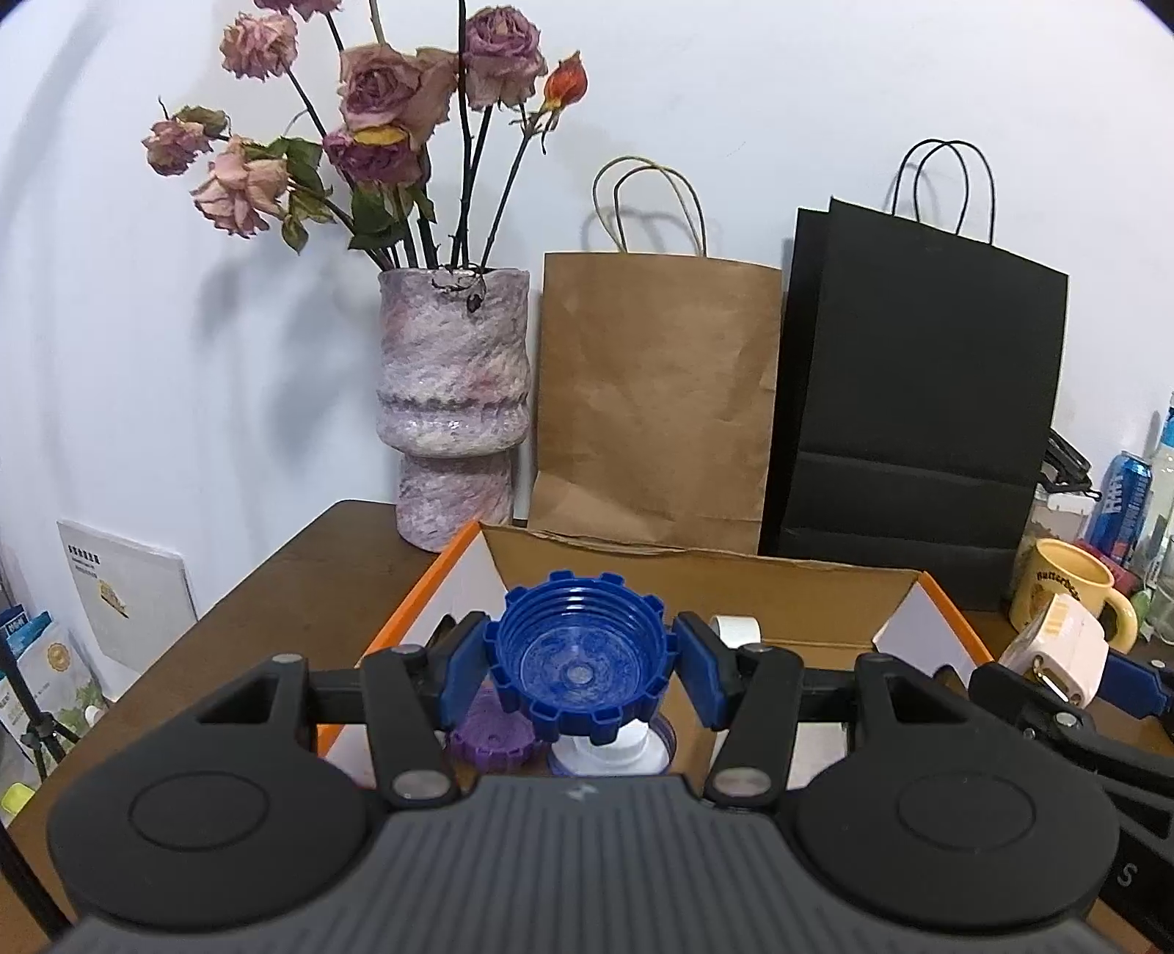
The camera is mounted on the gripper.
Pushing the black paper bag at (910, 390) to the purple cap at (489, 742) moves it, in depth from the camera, closer
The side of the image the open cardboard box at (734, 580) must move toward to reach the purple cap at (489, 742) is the left.
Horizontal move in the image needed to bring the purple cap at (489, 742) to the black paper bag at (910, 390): right.
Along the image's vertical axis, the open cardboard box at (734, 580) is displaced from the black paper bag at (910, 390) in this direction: down.
